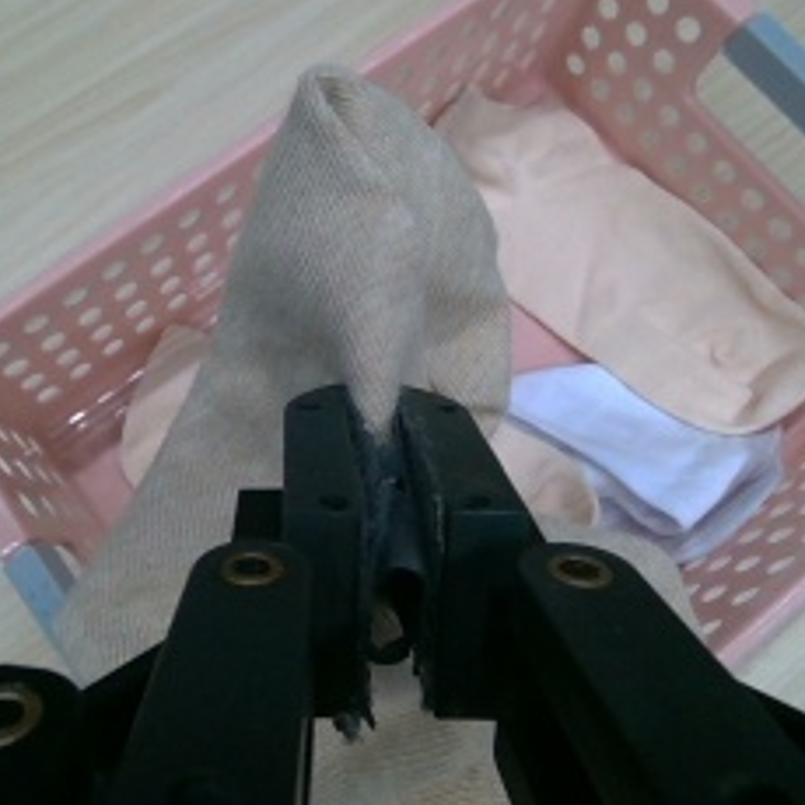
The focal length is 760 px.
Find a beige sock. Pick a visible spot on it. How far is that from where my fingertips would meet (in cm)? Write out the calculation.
Where the fingertips would meet: pixel (369, 463), depth ≈ 11.4 cm
Beige sock: pixel (628, 271), depth ≈ 31.4 cm
Ahead = object depth − fingertip depth = 31.4 − 11.4 = 20.0 cm
Right of the fingertips ≈ 12.5 cm
Down from the fingertips ≈ -6.7 cm
Straight-line distance = √(ahead² + right² + down²) = √(20.0² + 12.5² + (-6.7)²) = 24.5 cm
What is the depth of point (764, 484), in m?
0.277
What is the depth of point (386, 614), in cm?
8.8
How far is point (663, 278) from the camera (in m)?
0.313
